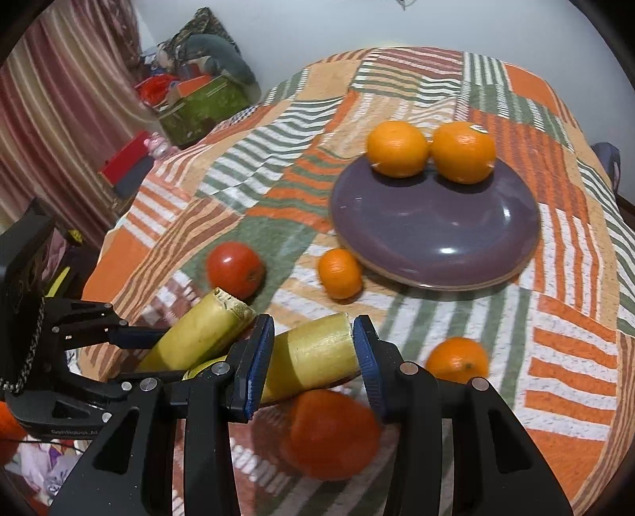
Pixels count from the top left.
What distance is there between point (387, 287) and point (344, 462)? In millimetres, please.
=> 115 millimetres
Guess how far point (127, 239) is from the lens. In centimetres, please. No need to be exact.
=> 30 centimetres
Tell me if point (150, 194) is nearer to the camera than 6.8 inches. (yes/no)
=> No
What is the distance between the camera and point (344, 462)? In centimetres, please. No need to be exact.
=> 8 centimetres
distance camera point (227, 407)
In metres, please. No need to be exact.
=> 0.06 metres
